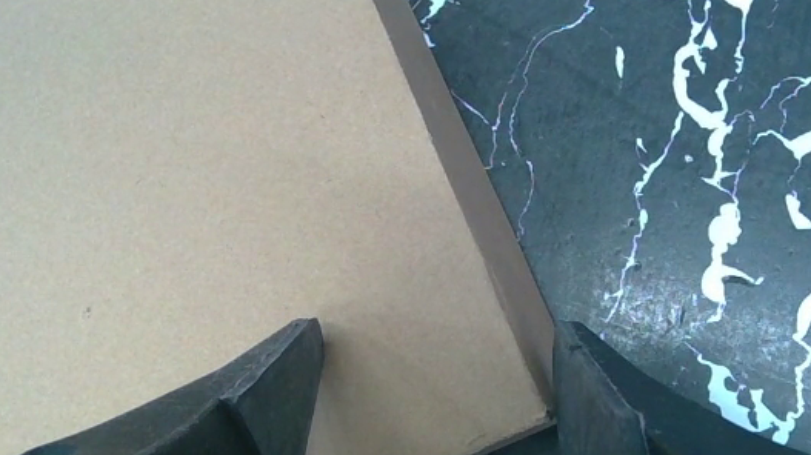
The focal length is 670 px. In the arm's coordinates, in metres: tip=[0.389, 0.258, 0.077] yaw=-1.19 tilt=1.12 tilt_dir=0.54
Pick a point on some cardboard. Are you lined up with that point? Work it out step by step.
Cardboard: pixel (160, 165)
Going straight down, the gripper lands at: (432, 336)
Offset right in the picture ≈ -0.073 m
Offset up in the picture ≈ 0.046 m
Picture right, in the arm's axes = (cos(yaw), sin(yaw)) = (cos(-1.19), sin(-1.19)) = (0.372, -0.928)
Picture up, in the arm's axes = (-sin(yaw), cos(yaw)) = (0.928, 0.372)
Move = offset right × picture right + offset up × picture up = -0.073 × (0.372, -0.928) + 0.046 × (0.928, 0.372) = (0.016, 0.085) m
New position = tip + move = (0.389, 0.258) + (0.016, 0.085) = (0.405, 0.343) m
Distance to move = √(0.016² + 0.085²) = 0.086 m
Lined up (within 0.02 m)? 0.086 ≥ 0.02, so no
